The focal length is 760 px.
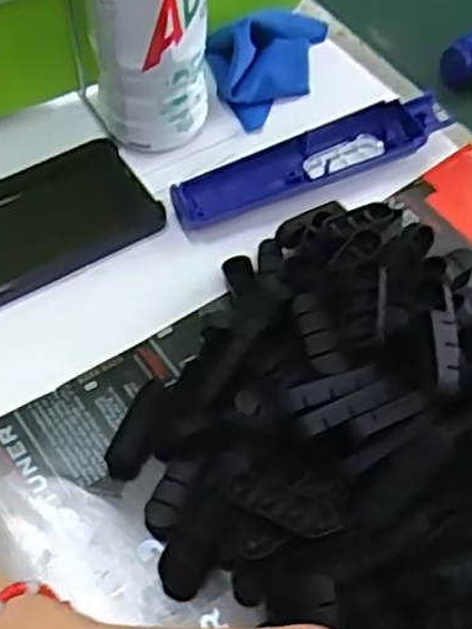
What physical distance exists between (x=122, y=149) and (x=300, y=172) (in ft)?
0.36

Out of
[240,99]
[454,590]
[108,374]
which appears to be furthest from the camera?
[240,99]

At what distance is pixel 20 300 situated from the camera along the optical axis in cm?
41.9

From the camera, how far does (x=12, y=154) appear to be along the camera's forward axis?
1.515ft

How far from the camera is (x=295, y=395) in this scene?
1.037 feet

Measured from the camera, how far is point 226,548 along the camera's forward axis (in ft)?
1.05

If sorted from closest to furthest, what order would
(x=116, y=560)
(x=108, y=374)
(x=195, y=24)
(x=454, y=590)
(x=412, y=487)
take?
(x=454, y=590), (x=412, y=487), (x=116, y=560), (x=108, y=374), (x=195, y=24)

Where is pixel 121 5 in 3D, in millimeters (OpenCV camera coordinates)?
(-58, -155, 407)

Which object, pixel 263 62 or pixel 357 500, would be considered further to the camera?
pixel 263 62

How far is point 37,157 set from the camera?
18.18 inches

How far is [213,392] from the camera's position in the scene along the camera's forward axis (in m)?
0.34

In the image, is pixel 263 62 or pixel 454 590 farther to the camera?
pixel 263 62

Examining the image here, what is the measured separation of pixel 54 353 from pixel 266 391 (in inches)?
4.88

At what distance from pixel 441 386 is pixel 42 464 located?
188 millimetres

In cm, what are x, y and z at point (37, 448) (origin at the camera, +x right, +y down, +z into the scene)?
(-9.7, 6.6, 36.4)

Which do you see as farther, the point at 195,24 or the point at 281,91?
the point at 281,91

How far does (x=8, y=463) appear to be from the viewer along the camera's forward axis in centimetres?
35.7

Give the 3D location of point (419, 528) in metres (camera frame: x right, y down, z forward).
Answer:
(0.073, 0.086, 0.297)

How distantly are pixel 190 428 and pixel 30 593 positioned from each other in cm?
11.3

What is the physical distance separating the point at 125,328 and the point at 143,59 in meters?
0.14

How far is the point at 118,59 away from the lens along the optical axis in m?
0.43

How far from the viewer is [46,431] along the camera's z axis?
0.37 metres

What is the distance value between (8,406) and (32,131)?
0.618 ft
